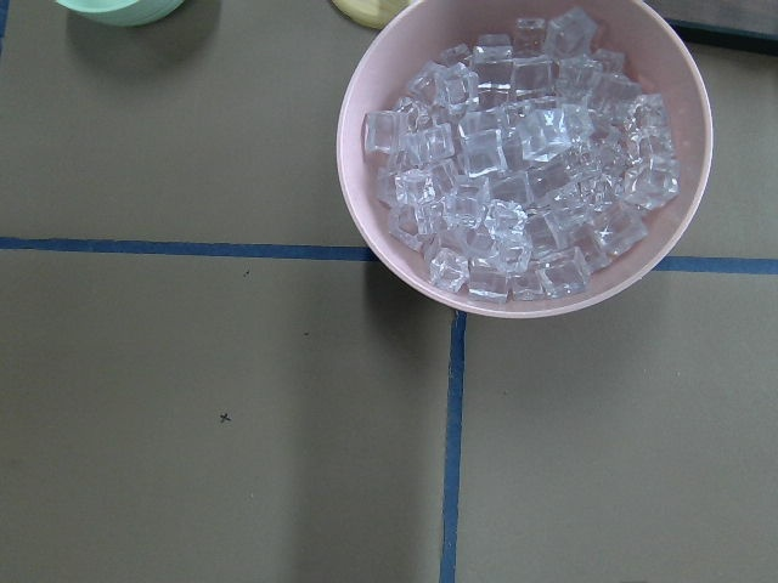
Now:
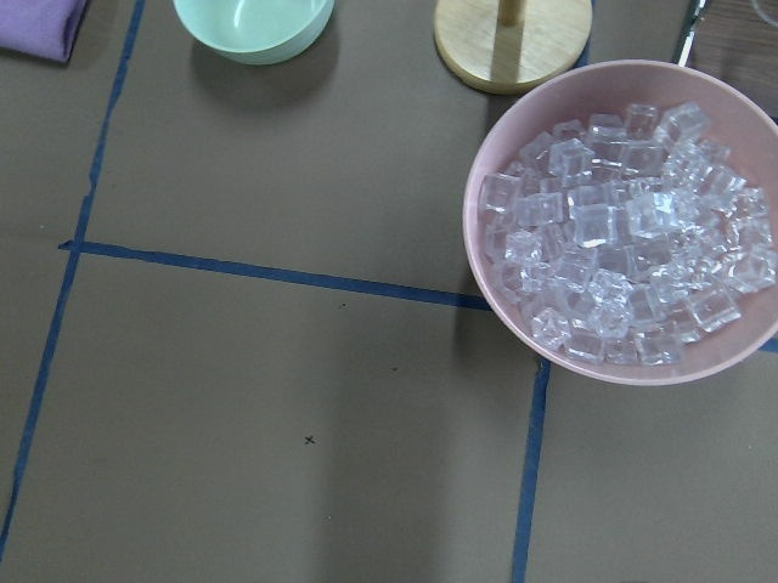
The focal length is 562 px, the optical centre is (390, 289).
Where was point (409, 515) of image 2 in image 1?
[333, 483]
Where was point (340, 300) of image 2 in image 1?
[244, 268]
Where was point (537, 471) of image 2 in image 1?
[462, 424]
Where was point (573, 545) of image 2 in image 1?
[504, 497]
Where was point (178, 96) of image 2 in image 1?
[57, 71]
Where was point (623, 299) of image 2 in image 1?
[520, 230]
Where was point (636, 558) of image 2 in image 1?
[570, 502]
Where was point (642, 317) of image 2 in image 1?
[543, 247]
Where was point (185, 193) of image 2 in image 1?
[74, 173]
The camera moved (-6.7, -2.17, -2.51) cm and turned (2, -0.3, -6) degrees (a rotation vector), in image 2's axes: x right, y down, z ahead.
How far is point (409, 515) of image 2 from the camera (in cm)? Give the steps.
Same point in image 1: (333, 483)
Lens distortion: small
Without the rotation = (333, 483) rotated by (-2, 0.3, 6) degrees = (314, 498)
Shift in x = 314 - 409 = -95 px
Pixels from centre = 314 - 390 = -76 px
Depth = (focal length × move right - pixels from centre × move ahead) / shift = (562 × (-6.7) - (-76) × (-2.51)) / (-95) = (-3765.4 - 190.76) / (-95) = -3956.16 / (-95) = 41.6 cm
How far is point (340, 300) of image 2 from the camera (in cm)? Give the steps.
Same point in image 1: (244, 268)
Lens distortion: small
Without the rotation = (244, 268) rotated by (-2, 0.3, 6) degrees = (249, 273)
Shift in x = 249 - 340 = -91 px
Pixels from centre = 249 - 390 = -141 px
Depth = (focal length × move right - pixels from centre × move ahead) / shift = (562 × (-6.7) - (-141) × (-2.51)) / (-91) = (-3765.4 - 353.91) / (-91) = -4119.31 / (-91) = 45.3 cm
